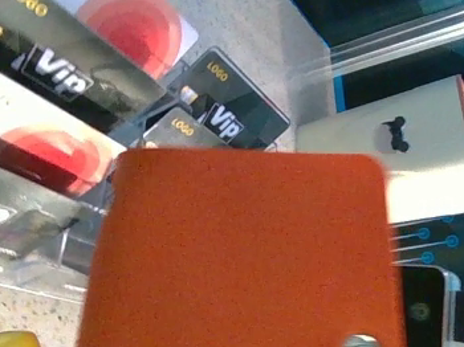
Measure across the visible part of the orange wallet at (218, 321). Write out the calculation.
Real span ≈ 7.2 cm
Edge pixels: (82, 321), (401, 321)
Span in the image = 401 - 82 = 319 px
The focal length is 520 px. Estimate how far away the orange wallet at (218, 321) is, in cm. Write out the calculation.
Depth = focal length * real span / span in the image = 520 * 7.2 / 319 = 11.7 cm
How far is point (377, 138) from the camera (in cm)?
58.7
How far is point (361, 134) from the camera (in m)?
0.598
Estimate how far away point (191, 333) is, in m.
0.114
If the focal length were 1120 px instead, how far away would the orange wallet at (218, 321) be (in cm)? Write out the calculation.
Depth = focal length * real span / span in the image = 1120 * 7.2 / 319 = 25.3 cm
